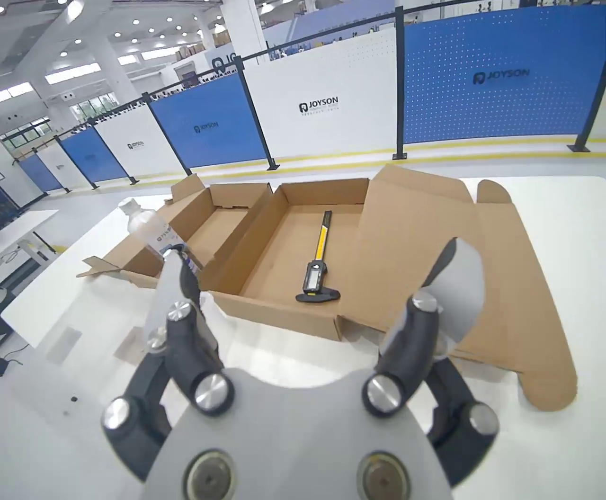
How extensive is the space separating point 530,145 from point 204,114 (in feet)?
10.948

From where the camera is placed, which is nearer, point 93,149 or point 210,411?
point 210,411

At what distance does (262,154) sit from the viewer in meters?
2.830

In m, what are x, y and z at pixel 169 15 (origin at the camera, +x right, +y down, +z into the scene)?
(-2.102, -3.575, 3.264)

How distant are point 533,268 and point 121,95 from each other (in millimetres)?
5762

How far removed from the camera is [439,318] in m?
0.083

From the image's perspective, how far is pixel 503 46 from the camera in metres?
1.454

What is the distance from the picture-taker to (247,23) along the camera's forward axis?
8.685 feet

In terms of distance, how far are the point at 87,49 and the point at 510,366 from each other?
21.393ft

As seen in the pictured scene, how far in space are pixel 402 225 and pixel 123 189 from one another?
5078mm

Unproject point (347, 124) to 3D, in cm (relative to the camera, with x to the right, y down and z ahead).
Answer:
(46.2, -117.5, 225.0)

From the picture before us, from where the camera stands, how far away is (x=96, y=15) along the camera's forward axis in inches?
122.77

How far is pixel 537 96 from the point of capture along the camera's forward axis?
5.158 feet

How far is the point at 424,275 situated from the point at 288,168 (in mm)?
2594

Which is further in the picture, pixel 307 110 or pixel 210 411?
pixel 307 110

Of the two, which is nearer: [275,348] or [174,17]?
[275,348]

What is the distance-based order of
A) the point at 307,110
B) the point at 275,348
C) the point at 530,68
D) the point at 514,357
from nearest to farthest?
the point at 514,357 → the point at 275,348 → the point at 530,68 → the point at 307,110

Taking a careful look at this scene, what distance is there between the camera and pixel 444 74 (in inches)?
67.49

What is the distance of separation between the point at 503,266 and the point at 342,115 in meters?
2.283

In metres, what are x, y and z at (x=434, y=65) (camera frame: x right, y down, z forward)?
(1.044, -1.390, 1.692)

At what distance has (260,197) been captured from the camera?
540 mm

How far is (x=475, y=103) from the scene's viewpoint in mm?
1774

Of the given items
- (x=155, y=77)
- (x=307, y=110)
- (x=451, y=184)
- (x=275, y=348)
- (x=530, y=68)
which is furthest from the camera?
(x=155, y=77)
